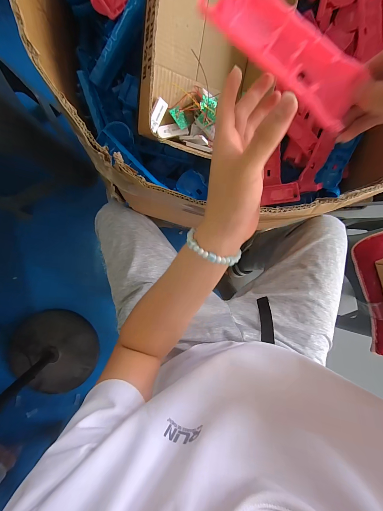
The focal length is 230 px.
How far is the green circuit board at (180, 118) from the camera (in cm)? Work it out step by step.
Edges: (174, 107), (185, 128)
Actual size ≈ 4.2 cm
Apparent size = √((185 - 174)² + (128 - 107)²) = 24 px
Depth = focal length · actual size / apparent size = 230 · 4.2 / 24 = 40.2 cm
